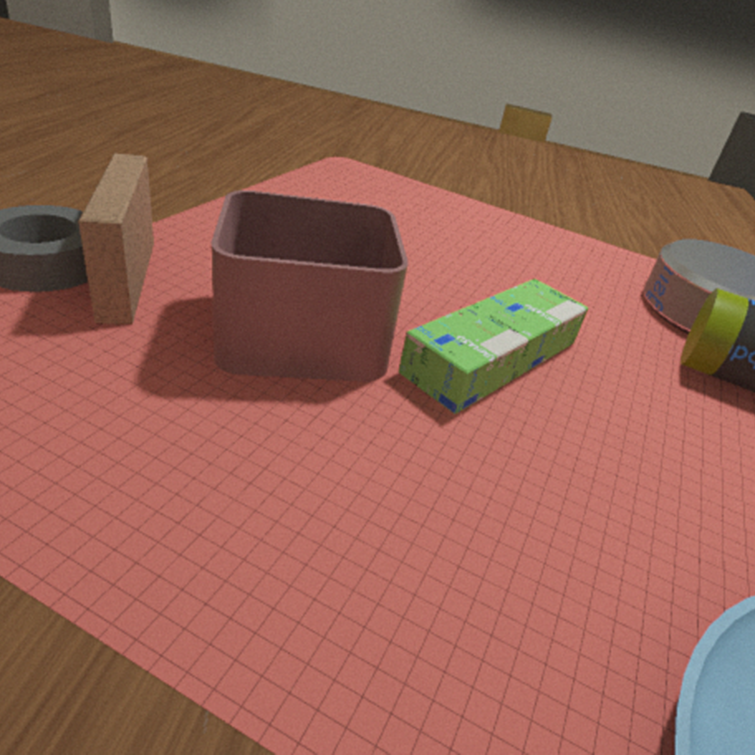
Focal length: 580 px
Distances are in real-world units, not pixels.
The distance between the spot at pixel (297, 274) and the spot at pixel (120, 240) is 0.078 meters.
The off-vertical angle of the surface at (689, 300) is 0 deg.
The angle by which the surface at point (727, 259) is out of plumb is 90 deg.
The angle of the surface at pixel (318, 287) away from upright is 0 deg.
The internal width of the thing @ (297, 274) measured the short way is 0.064 meters.
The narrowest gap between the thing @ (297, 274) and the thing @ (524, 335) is 0.005 meters.
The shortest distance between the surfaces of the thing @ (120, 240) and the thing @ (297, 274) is 0.037 meters.
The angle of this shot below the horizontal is 37 deg.
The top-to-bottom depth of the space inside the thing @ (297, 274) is 0.052 meters.
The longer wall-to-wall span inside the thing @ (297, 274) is 0.072 meters.
